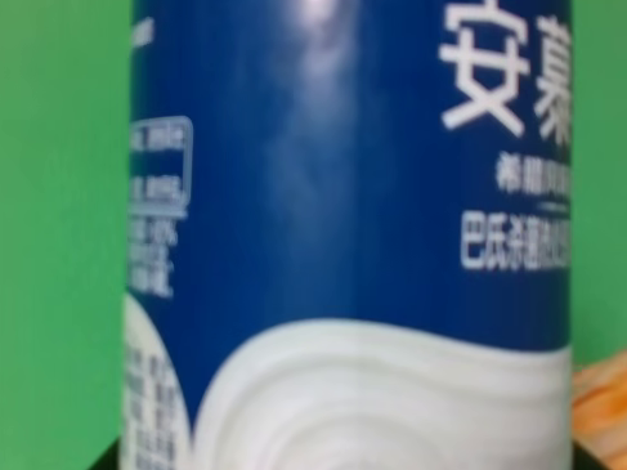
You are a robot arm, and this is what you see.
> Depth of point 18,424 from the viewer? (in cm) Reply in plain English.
The camera is separated from point 18,424 by 19.5 centimetres.
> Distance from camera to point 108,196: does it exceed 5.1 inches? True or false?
true
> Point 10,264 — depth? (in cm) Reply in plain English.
The camera is separated from point 10,264 by 20.9 centimetres.
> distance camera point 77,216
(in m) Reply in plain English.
Point 77,216 appears at a camera distance of 0.216 metres.
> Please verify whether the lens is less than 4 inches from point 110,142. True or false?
false
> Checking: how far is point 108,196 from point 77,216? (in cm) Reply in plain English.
Straight-line distance, point 108,196 to point 77,216: 1.0 centimetres.
